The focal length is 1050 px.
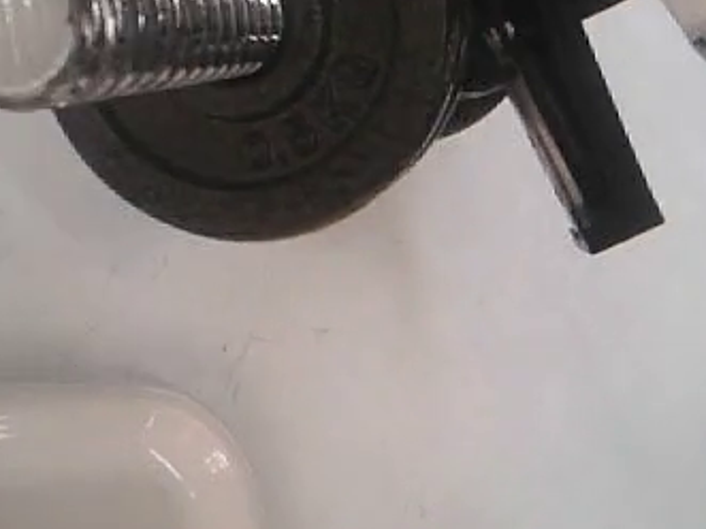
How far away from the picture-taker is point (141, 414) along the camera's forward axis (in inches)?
10.29

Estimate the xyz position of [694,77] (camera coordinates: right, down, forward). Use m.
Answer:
(0.228, -0.125, 0.700)

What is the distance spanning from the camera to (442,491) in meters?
0.34

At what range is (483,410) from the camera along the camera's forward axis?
14.52 inches

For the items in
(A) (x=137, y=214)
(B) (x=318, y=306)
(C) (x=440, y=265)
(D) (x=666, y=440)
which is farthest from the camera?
(D) (x=666, y=440)

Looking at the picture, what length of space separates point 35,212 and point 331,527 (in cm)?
11.7

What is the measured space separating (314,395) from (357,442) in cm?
1.9

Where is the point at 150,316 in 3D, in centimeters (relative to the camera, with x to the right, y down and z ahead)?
(-5.4, 1.4, 28.2)

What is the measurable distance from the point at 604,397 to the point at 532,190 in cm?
9.5

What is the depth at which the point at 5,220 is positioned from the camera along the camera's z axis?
26.1 centimetres

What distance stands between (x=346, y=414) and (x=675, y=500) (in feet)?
0.58

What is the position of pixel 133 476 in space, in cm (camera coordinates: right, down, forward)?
(-5.2, 5.0, 25.8)

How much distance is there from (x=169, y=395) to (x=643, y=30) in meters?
0.50

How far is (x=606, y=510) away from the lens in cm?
39.5

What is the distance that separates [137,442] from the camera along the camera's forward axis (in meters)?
0.26

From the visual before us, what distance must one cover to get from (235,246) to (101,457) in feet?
0.28

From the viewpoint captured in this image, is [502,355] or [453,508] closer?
[453,508]

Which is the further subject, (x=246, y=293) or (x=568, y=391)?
(x=568, y=391)

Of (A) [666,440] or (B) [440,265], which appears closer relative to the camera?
(B) [440,265]

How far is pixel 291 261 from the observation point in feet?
1.09

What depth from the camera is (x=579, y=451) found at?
0.40 m

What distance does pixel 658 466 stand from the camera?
1.427 ft

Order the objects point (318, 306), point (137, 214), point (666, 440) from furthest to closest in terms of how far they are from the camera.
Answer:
point (666, 440) > point (318, 306) > point (137, 214)
